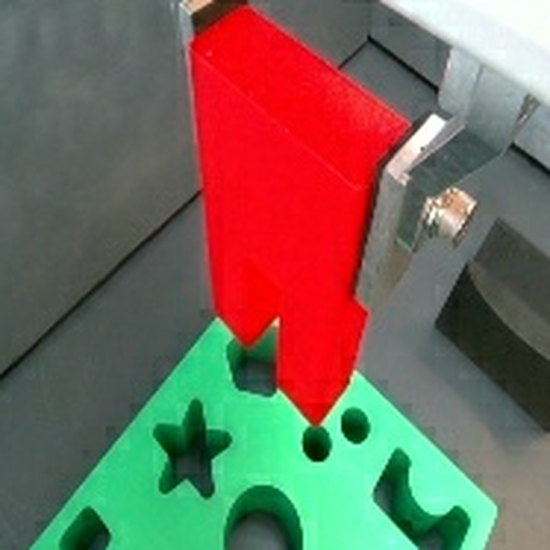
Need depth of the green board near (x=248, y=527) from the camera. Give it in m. 0.352 metres
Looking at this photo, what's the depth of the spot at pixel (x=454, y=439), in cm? 39.8 centimetres
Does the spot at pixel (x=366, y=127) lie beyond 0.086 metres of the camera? yes
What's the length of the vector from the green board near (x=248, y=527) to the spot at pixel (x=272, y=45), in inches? 11.4 inches
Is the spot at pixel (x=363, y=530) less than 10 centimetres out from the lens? no
